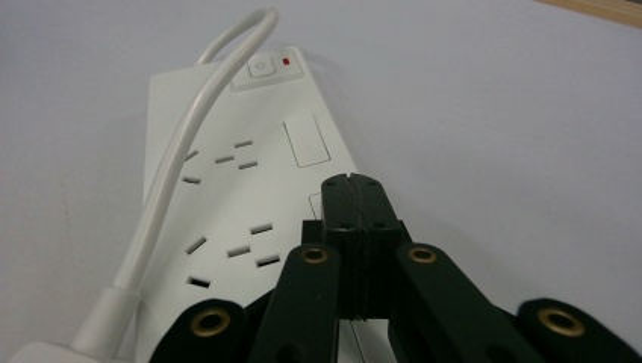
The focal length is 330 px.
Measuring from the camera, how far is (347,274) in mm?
78

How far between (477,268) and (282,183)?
0.273ft

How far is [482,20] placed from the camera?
0.244 metres

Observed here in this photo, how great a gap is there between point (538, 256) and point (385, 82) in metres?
0.126

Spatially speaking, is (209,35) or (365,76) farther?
(209,35)

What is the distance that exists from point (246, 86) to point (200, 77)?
2.9 centimetres

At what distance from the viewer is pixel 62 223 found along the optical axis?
15.1 cm

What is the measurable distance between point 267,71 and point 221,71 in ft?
0.161

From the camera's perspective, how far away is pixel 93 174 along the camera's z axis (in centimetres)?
16.8

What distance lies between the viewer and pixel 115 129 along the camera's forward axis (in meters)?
0.189

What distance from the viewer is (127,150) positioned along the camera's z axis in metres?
0.178

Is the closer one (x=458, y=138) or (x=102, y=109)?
(x=458, y=138)

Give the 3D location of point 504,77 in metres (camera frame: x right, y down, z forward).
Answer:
(0.113, -0.064, 0.201)

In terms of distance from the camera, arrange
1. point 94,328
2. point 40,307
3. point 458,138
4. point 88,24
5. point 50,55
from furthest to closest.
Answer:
point 88,24, point 50,55, point 458,138, point 40,307, point 94,328

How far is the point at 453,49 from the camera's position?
222mm

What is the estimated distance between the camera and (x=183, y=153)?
112mm

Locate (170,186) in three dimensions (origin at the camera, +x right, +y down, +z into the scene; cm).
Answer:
(-4.9, 0.2, 10.8)

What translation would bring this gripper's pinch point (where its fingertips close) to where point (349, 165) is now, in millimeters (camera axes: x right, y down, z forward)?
(3, -13, 19)

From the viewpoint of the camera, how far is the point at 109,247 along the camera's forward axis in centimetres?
14.2

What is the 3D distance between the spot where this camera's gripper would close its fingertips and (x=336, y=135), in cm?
4.0

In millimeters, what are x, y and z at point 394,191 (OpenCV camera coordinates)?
(34, 5, 153)

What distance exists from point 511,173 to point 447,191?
0.033 meters

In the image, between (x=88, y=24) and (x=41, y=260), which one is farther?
(x=88, y=24)

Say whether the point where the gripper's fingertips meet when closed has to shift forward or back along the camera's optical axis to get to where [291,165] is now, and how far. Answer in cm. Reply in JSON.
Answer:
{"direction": "forward", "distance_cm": 2.1}

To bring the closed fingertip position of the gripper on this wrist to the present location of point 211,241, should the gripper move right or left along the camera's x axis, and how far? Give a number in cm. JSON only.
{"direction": "left", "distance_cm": 4.7}

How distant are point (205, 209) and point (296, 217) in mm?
35

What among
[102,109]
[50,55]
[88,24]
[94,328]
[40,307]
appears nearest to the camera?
[94,328]
